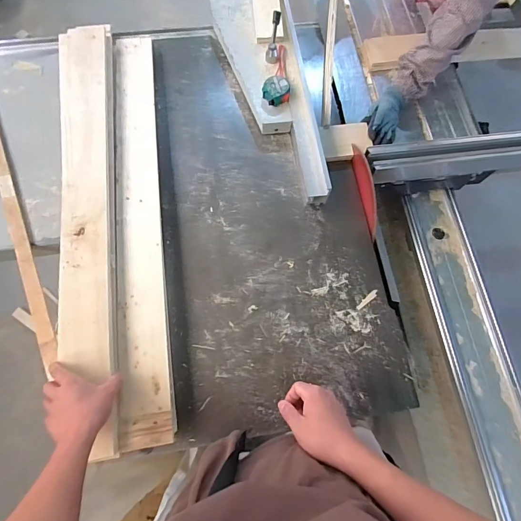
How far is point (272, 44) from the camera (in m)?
0.855
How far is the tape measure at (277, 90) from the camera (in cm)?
84.5
